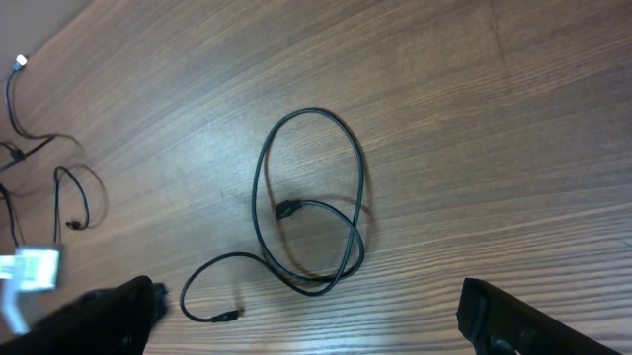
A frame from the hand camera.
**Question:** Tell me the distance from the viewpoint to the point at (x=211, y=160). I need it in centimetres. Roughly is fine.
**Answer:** Its depth is about 46 cm.

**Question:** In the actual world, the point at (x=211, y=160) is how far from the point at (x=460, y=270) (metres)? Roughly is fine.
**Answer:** Roughly 0.35 m in a straight line.

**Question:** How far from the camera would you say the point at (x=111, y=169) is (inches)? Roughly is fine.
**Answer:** The camera is 22 in from the point at (x=111, y=169).

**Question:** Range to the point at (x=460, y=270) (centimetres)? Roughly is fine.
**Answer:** About 35 cm from the camera.

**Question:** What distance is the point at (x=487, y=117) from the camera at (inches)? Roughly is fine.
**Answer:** That's 13 in.

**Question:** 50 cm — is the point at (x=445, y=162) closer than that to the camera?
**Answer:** yes

